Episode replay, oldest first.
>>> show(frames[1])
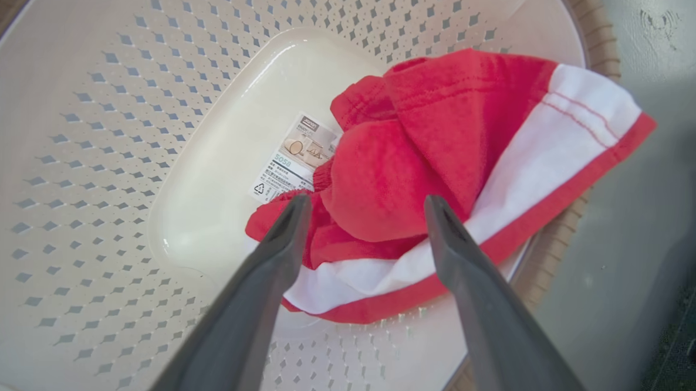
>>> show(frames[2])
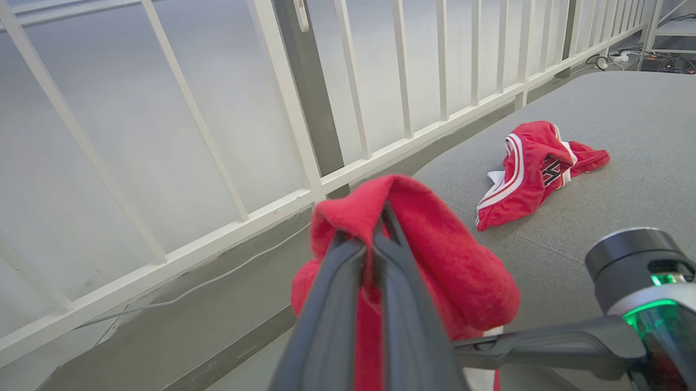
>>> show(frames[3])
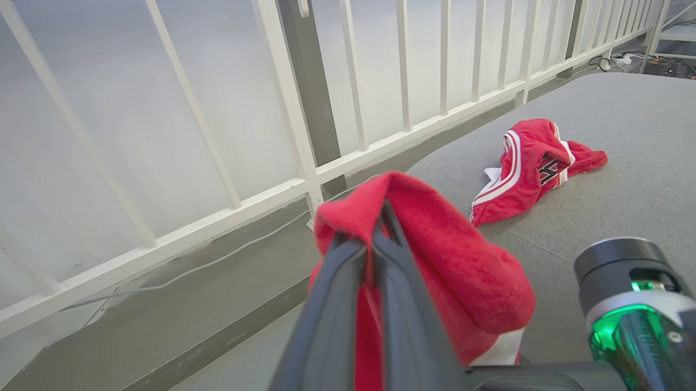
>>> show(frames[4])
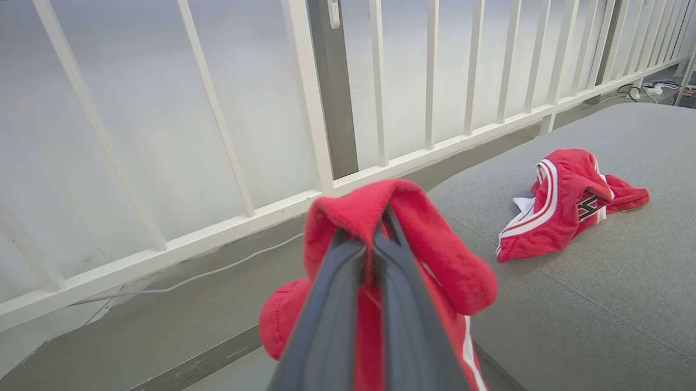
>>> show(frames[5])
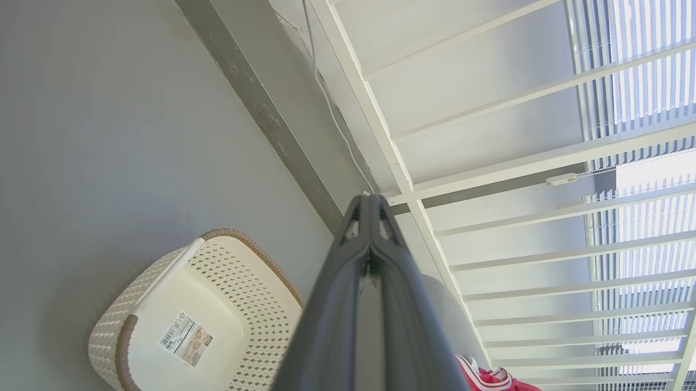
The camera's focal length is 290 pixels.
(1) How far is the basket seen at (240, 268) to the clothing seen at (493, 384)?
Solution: 535 millimeters
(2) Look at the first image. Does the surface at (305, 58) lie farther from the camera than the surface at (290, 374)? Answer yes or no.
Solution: yes
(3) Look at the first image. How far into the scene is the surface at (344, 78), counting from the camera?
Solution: 250 millimeters
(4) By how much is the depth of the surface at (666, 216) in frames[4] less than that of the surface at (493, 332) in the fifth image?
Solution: 901 millimeters
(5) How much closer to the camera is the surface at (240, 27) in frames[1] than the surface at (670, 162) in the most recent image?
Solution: 545 millimeters
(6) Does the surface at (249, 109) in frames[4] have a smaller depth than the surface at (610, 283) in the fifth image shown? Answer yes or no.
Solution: yes
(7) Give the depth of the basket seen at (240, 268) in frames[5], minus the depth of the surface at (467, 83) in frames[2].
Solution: -725 millimeters
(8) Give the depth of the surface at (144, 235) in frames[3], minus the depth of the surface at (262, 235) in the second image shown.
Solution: -357 millimeters
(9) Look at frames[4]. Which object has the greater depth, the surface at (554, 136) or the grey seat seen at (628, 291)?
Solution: the surface at (554, 136)
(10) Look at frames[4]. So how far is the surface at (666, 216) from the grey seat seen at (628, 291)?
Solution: 180 millimeters
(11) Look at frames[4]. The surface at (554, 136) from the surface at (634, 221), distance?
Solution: 372 millimeters
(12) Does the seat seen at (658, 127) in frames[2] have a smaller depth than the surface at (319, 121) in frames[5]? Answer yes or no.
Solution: yes
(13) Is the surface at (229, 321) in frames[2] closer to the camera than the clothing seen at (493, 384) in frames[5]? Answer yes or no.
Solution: no
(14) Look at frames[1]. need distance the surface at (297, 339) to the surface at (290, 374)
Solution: 29 millimeters
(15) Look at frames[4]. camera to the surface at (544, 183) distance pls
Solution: 422 millimeters
